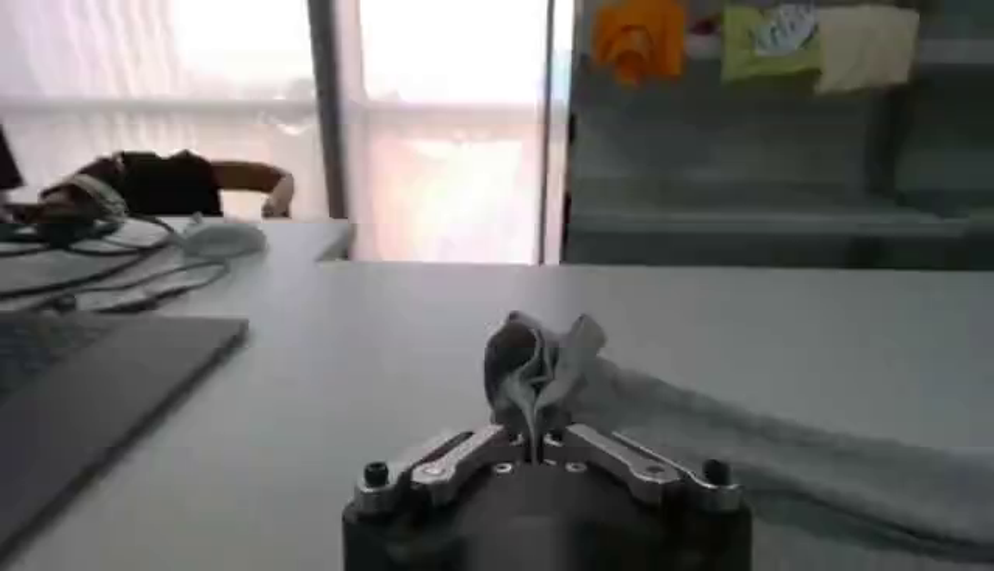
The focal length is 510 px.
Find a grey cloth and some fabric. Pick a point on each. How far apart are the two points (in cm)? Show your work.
Grey cloth: at (864, 505), depth ≈ 25.2 cm
Fabric: at (867, 33), depth ≈ 101.2 cm
Gap across the image ≈ 83.2 cm
Depth gap = 101.2 − 25.2 = 76.0 cm
Straight-line distance = √(gap across the image² + depth gap²) = √(83.2² + 76.0²) = 112.7 cm
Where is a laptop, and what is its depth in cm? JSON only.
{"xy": [98, 371], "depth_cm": 35.6}
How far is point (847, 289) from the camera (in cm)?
56.3
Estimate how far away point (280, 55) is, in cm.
164.3
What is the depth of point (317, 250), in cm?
66.4
